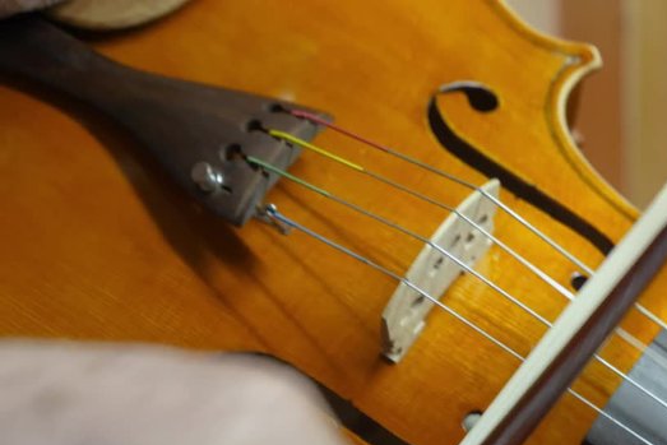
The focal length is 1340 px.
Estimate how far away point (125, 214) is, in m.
0.325
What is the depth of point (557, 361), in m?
0.264
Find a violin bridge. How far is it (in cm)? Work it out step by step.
Position in the image: (438, 269)
Opposite edges: (381, 352), (498, 180)
Size in pixels = sqrt((498 - 381)^2 + (352 - 180)^2) = 208 px
True size ≈ 4.7 cm
Depth = focal length * true size / size in pixels = 1340 * 4.7 / 208 = 30.3 cm
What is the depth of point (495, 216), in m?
0.319
